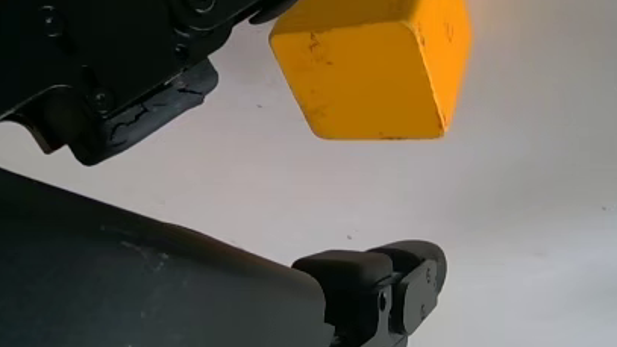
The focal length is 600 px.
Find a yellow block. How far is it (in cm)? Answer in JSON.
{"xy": [372, 49], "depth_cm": 17.8}
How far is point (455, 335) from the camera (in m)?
0.394
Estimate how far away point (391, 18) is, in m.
0.168
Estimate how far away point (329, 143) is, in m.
0.298
